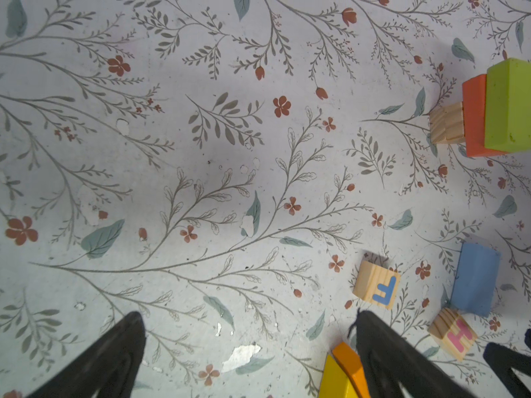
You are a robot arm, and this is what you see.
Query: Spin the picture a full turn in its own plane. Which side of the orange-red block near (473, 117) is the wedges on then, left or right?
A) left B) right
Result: A
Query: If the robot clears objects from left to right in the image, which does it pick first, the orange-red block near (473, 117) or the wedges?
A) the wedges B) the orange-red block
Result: A
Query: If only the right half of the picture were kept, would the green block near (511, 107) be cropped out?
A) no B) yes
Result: A
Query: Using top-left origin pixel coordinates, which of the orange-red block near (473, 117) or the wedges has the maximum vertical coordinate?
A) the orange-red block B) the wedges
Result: B
